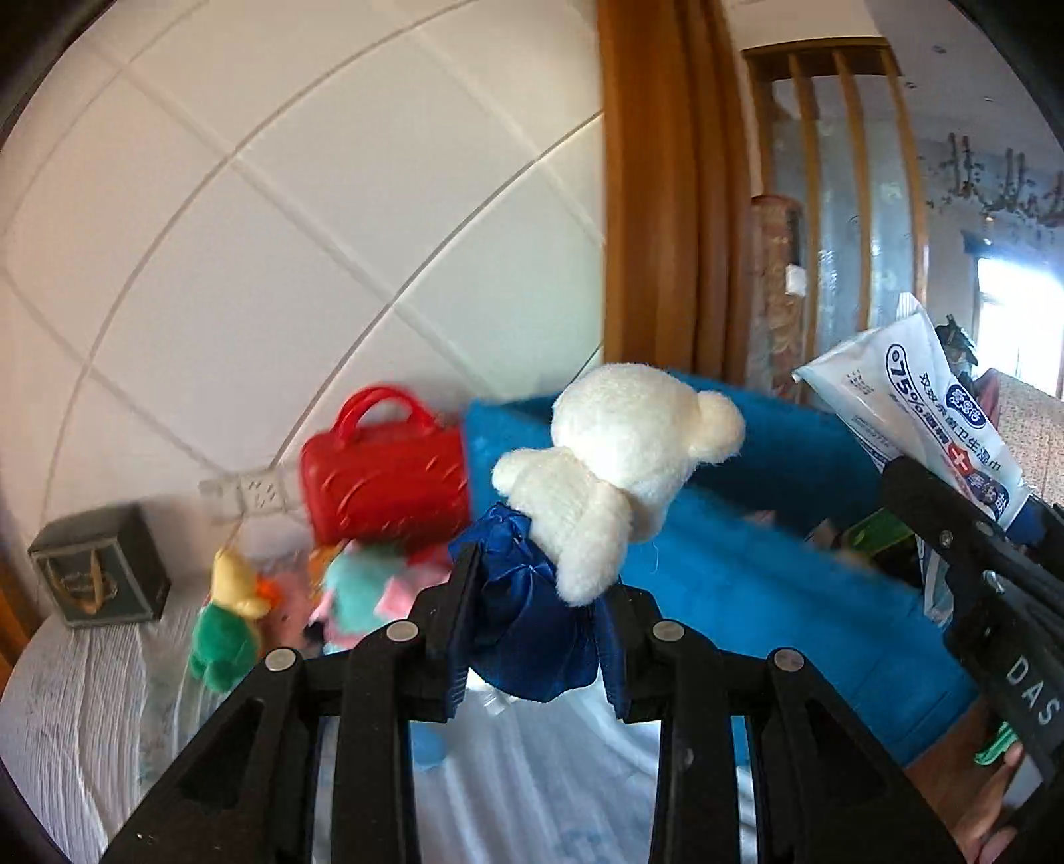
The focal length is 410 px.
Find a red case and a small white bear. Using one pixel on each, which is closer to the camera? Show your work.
Red case: pixel (382, 481), depth ≈ 56.9 cm
Small white bear: pixel (630, 430), depth ≈ 10.2 cm
Compare the depths: 10.2 < 56.9
Closer: small white bear
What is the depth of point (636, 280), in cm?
77.8
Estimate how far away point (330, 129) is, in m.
0.467
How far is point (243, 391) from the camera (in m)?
0.548
